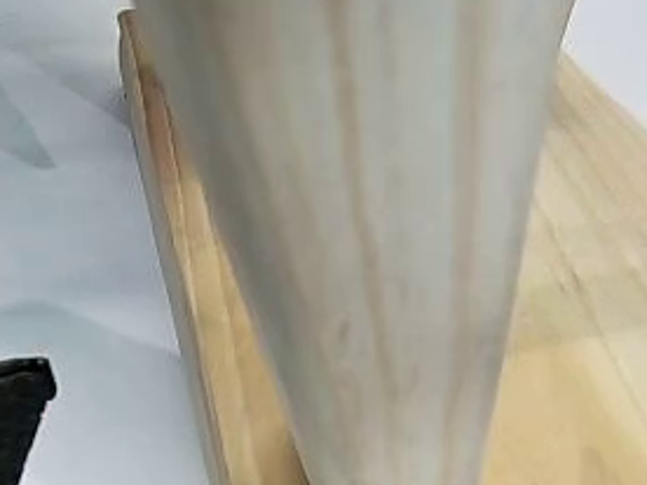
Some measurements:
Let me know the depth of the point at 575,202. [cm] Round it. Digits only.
18

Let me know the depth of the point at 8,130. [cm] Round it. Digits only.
24

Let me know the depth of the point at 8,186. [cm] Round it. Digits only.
22

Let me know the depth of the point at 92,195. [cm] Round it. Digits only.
22

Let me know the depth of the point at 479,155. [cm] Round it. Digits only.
5

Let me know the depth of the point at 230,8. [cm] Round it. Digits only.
4

